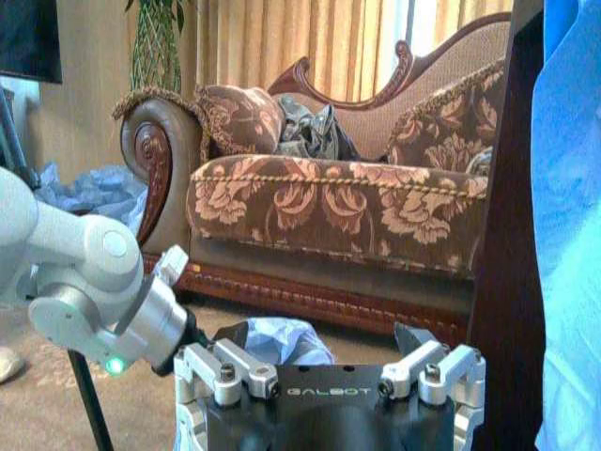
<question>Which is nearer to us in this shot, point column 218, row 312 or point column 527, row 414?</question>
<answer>point column 527, row 414</answer>
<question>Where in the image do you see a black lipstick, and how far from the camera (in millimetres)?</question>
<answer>can't see any black lipstick</answer>
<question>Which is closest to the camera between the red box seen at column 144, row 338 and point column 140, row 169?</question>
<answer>not in the image</answer>
